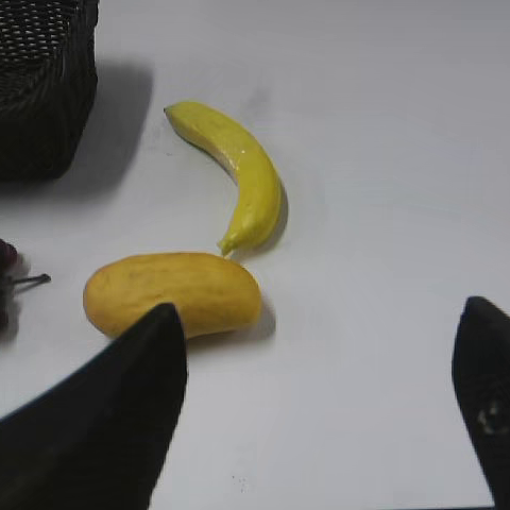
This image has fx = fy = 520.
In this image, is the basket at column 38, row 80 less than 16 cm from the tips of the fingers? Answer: No.
